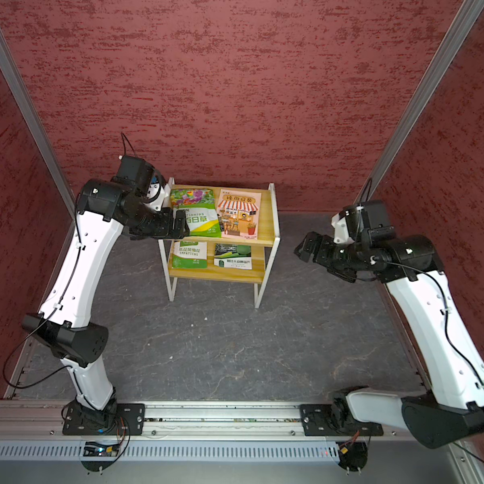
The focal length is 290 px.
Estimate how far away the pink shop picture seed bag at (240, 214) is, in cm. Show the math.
Endpoints: (220, 213), (259, 215)
Real size ~ 10.2 cm
Apparent size = sqrt((259 - 220)**2 + (215 - 213)**2) = 39 px
Depth = focal length * real size / apparent size = 290 * 10.2 / 39 = 75.8 cm
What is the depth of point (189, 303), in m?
0.97
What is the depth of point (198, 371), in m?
0.84
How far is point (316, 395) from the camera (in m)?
0.80
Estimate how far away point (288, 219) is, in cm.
123.1
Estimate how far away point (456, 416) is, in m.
0.37
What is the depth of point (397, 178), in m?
1.02
